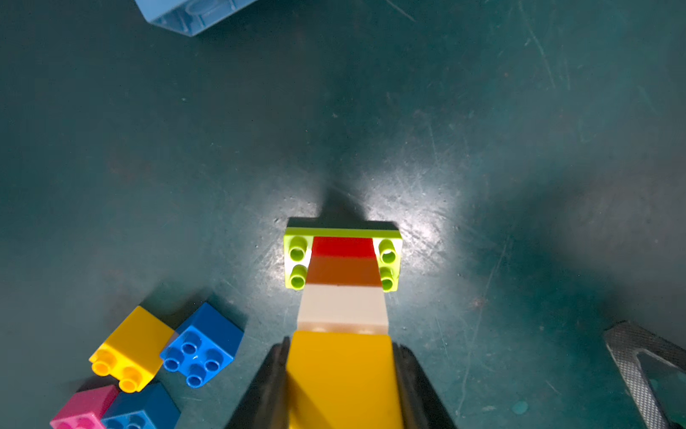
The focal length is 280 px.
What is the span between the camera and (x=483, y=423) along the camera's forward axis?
8.25 inches

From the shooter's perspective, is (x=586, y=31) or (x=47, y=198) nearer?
(x=586, y=31)

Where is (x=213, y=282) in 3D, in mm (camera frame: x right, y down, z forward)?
(-77, 37, 170)

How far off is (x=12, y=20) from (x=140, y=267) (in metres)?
0.121

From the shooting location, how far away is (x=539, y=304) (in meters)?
0.173

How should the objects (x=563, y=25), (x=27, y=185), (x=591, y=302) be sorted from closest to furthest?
(x=563, y=25), (x=27, y=185), (x=591, y=302)

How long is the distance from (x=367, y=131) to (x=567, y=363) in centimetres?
19.4

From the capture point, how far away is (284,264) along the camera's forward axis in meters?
0.165

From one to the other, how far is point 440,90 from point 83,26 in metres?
0.163

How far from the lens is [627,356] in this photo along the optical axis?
6.58 inches

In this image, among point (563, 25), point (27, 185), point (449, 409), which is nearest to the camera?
point (563, 25)

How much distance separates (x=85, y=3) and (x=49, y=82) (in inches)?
1.58

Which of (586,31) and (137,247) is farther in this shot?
(137,247)

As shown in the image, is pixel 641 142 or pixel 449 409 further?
pixel 449 409

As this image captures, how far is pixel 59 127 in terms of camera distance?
0.138m

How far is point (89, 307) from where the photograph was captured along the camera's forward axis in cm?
17.7

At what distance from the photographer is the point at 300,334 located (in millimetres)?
87

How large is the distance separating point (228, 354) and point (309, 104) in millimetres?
138

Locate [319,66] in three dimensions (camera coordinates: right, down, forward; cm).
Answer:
(-1.1, -6.4, 12.8)

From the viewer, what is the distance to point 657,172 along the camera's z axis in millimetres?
144

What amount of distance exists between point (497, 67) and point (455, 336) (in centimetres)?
14.5

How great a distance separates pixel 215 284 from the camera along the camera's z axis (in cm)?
17.1

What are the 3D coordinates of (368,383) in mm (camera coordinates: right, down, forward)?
(7, 42, 77)
